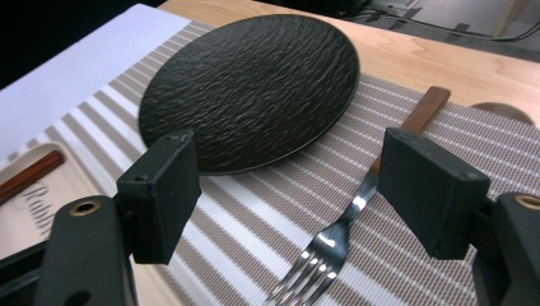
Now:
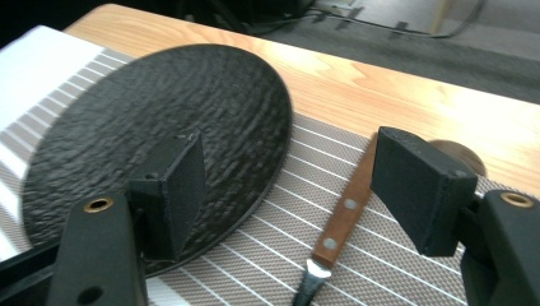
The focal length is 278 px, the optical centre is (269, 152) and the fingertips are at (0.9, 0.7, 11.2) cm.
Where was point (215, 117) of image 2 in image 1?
[290, 71]
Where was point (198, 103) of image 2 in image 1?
[275, 61]
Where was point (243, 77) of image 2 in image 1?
[316, 40]
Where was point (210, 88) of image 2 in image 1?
[286, 50]
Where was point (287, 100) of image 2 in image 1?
[355, 56]
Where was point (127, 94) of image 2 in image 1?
[215, 53]
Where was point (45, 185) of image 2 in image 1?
[154, 113]
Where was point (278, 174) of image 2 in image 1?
[342, 115]
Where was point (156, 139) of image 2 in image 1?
[238, 86]
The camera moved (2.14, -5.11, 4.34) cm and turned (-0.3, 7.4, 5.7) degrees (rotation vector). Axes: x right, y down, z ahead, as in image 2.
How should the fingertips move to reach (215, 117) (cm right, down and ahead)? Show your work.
Match in image 1: (290, 71)
Lens distortion: small
Without the rotation = (290, 71) rotated by (0.3, -7.4, -5.7) degrees = (246, 69)
Shift in y = 69 − 117 = -48 px
Pixels from centre = 69 − 152 = -83 px
Depth = (focal length × move down − pixels from centre × move ahead) / shift = (278 × (-5.11) − (-83) × 4.34) / (-48) = (-1420.58 − (-360.22)) / (-48) = -1060.36 / (-48) = 22.1 cm
Right of the camera = (x − centre x) × depth / focal length = (215 − 269) × 22.1 / 278 = -4.3 cm
Down from the camera = (y − centre y) × depth / focal length = (117 − 152) × 22.1 / 278 = -2.8 cm
Offset = (right, down, depth) − fingertips = (-4.3, -2.8, 22.1) − (0.9, 0.7, 11.2) = (-5.2, -3.5, 10.9) cm
Would closing now pinch that exact spot? no
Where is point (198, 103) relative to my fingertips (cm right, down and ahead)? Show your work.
Match in image 1: (275, 61)
Lens distortion: small
Without the rotation = (275, 61) rotated by (0.3, -7.4, -5.7) degrees = (230, 60)
Shift in y = 60 − 103 = -43 px
Pixels from centre = 60 − 152 = -92 px
Depth = (focal length × move down − pixels from centre × move ahead) / shift = (278 × (-5.11) − (-92) × 4.34) / (-43) = (-1420.58 − (-399.28)) / (-43) = -1021.3 / (-43) = 23.8 cm
Right of the camera = (x − centre x) × depth / focal length = (198 − 269) × 23.8 / 278 = -6.1 cm
Down from the camera = (y − centre y) × depth / focal length = (103 − 152) × 23.8 / 278 = -4.2 cm
Offset = (right, down, depth) − fingertips = (-6.1, -4.2, 23.8) − (0.9, 0.7, 11.2) = (-7.0, -4.9, 12.6) cm
Would closing now pinch that exact spot? no
